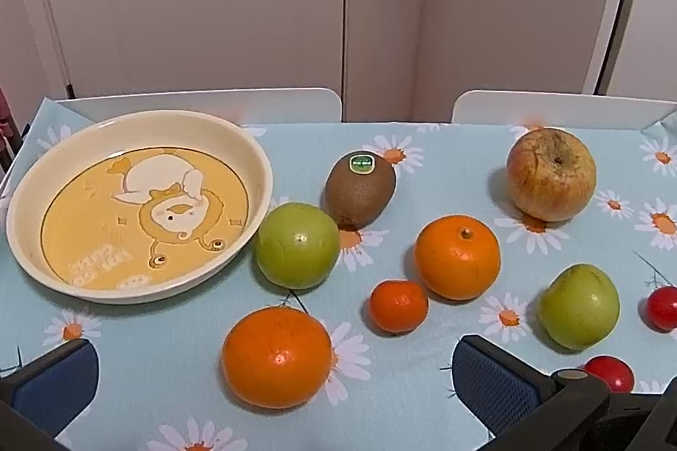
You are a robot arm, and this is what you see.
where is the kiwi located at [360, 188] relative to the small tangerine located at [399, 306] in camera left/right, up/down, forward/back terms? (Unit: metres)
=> Left: 0.013m; up: 0.073m; forward: 0.069m
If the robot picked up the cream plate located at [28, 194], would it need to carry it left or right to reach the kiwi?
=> Right
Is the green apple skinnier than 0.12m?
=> Yes
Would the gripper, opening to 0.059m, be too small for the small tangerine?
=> No
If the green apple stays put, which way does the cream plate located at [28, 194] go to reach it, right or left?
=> Right
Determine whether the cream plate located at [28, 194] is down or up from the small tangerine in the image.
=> Up
